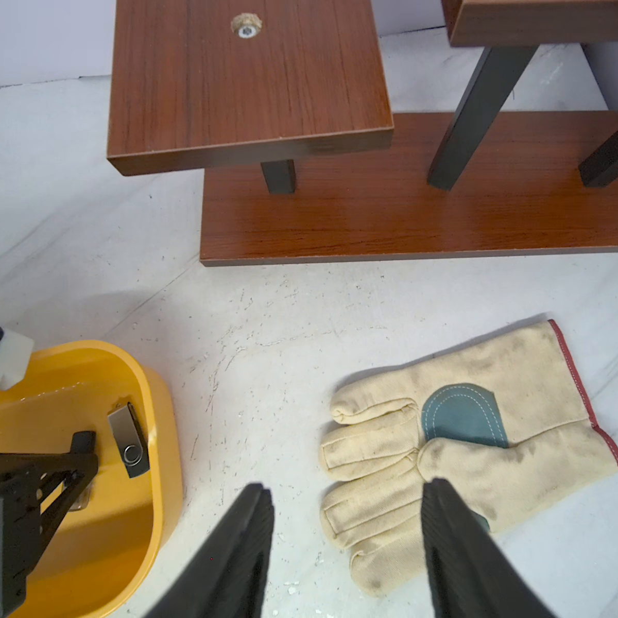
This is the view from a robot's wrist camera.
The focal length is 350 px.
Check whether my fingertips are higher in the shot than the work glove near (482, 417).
No.
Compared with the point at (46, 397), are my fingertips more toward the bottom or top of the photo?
Bottom.
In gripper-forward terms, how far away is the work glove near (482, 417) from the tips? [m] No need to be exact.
0.17 m.
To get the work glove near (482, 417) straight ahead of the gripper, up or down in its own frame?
Down.
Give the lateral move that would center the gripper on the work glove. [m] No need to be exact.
0.12 m right.
